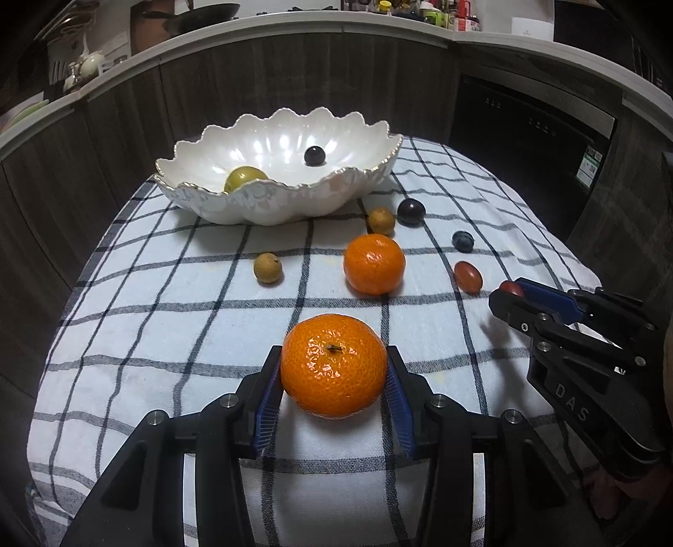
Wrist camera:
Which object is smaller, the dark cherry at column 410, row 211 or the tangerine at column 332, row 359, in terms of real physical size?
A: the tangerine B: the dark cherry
B: the dark cherry
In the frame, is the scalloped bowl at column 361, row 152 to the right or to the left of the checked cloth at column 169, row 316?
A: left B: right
B: right
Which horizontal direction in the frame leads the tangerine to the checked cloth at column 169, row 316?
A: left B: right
A: left
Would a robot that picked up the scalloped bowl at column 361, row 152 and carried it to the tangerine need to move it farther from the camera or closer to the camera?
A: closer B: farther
A: closer
